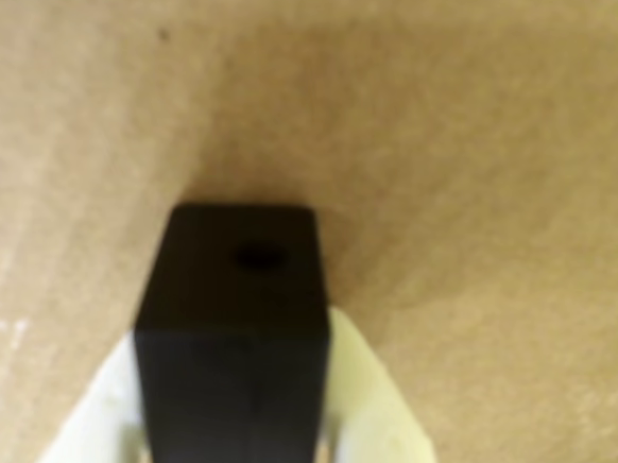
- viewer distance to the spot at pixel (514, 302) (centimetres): 12
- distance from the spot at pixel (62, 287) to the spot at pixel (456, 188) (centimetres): 5
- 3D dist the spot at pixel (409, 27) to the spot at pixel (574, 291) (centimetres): 5
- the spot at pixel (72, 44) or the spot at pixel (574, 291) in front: spot at pixel (72, 44)
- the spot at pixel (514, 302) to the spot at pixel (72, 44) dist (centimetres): 6
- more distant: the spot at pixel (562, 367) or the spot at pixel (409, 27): spot at pixel (562, 367)
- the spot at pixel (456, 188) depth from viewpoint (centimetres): 11
